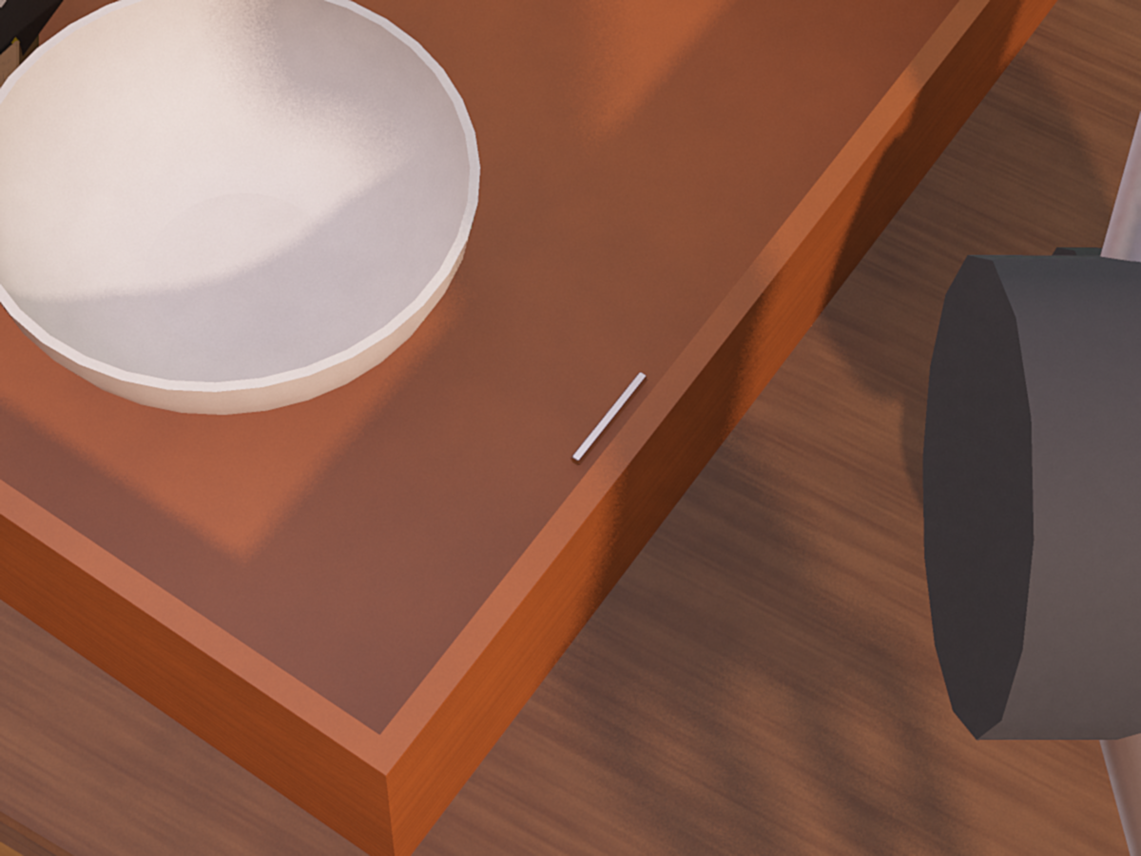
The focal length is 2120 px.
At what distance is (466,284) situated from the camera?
683 mm

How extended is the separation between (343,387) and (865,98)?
8.26 inches

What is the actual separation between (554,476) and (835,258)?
0.111m

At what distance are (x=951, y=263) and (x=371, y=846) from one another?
273 mm

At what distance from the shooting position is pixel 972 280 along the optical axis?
13.55 inches

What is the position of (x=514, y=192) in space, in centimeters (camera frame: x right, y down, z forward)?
(-1.8, -7.8, 70.3)

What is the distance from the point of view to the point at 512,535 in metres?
0.638

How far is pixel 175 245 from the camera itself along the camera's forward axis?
2.238 feet

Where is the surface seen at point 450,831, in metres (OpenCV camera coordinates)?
(-0.034, 0.113, 0.594)

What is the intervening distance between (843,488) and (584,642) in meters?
0.096

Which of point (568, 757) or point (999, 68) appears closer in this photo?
point (568, 757)

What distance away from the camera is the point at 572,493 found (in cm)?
56.4

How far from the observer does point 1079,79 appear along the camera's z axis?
740 mm

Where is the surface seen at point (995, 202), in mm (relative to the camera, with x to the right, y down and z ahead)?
(142, -76, 712)

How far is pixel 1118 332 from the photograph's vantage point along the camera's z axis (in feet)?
1.033

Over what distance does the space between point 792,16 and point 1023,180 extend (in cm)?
10.1

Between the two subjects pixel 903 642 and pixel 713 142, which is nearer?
pixel 903 642

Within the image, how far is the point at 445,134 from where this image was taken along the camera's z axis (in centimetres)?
66.3

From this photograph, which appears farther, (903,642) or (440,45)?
(440,45)

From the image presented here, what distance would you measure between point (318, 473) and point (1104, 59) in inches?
12.45

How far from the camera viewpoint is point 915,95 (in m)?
0.637
